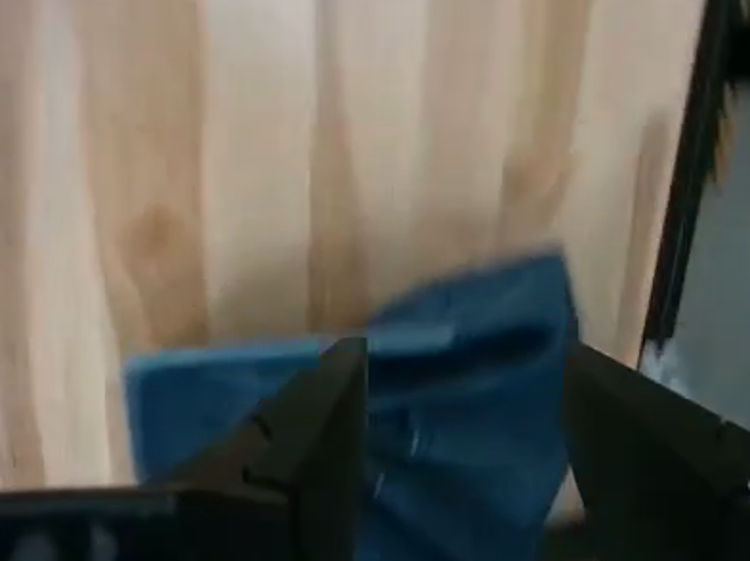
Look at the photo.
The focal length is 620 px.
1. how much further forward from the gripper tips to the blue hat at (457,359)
121 mm
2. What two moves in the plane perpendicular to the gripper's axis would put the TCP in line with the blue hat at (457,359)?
6 mm to the right and 66 mm down
